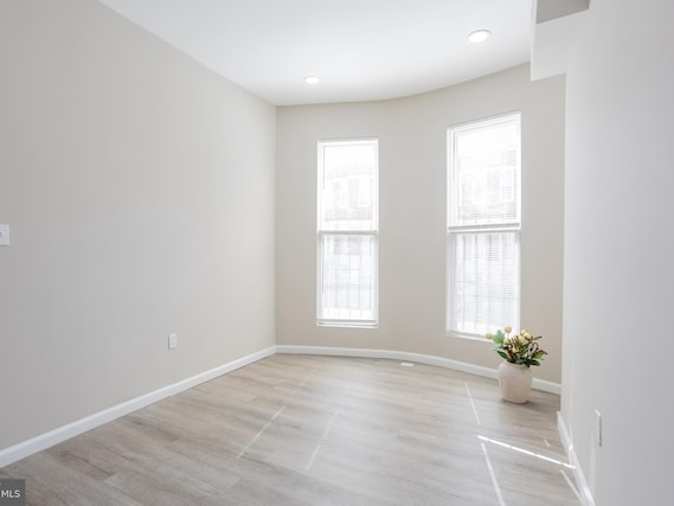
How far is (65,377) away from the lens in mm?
2484

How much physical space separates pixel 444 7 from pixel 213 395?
3317mm

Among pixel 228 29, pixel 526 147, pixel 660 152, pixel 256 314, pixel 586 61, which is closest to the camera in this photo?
pixel 660 152

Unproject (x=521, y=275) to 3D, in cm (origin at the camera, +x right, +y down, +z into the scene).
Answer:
(162, 20, 370)

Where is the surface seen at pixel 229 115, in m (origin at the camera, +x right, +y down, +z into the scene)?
(-1.05, -1.33, 3.98)

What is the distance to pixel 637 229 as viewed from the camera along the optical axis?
1356mm

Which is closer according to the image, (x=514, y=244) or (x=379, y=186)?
(x=514, y=244)

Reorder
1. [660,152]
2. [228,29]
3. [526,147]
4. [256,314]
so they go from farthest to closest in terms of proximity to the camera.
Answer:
[256,314] > [526,147] > [228,29] > [660,152]

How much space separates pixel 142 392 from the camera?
3043 millimetres

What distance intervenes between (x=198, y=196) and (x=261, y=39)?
1378 mm

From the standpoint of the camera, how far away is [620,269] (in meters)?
1.53

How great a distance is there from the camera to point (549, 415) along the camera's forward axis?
2.98m

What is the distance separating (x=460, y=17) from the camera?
2924mm

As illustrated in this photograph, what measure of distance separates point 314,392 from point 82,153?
2.43 meters

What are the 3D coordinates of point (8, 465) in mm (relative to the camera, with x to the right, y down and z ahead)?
(-1750, 1130, 2145)

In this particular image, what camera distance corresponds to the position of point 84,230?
2.60 m

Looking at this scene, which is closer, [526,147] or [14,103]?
[14,103]

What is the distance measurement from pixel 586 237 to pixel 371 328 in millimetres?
2847

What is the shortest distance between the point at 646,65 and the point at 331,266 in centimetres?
363

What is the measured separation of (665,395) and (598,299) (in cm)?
74

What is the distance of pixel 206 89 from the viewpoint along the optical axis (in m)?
3.68

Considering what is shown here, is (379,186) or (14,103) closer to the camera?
(14,103)

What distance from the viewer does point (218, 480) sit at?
206cm
